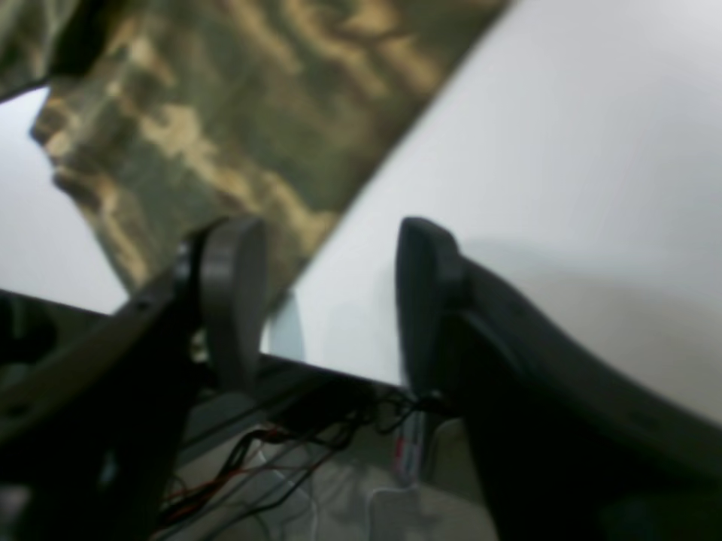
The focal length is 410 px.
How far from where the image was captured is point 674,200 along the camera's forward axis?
100 mm

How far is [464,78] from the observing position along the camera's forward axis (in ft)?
0.386

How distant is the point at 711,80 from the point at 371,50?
0.085 metres

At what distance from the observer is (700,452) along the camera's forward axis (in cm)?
4.9

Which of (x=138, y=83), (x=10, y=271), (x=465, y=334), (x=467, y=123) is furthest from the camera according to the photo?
(x=10, y=271)

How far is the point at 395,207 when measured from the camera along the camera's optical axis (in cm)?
13.1

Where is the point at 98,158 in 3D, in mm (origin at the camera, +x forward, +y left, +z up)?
(188, 127, 54)

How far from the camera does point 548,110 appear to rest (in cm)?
10.9

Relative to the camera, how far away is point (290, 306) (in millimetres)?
151

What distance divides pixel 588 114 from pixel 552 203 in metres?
0.022

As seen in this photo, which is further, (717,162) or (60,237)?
(60,237)

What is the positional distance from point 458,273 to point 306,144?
84mm

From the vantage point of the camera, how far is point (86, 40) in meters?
0.186

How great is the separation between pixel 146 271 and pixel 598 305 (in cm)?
17.5

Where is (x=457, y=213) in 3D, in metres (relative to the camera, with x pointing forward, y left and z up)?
(0.122, -0.027, 0.016)

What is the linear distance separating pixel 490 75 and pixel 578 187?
0.038 meters

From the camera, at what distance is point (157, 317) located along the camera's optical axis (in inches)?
2.93

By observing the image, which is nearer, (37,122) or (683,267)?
(683,267)

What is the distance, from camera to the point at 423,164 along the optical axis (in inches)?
4.95

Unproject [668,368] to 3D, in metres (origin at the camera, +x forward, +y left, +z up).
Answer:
(0.103, -0.072, -0.023)

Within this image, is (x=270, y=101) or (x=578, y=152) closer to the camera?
(x=578, y=152)

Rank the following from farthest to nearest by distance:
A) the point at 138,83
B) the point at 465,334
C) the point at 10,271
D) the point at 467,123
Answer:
1. the point at 10,271
2. the point at 138,83
3. the point at 467,123
4. the point at 465,334

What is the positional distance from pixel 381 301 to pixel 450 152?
5.0 cm
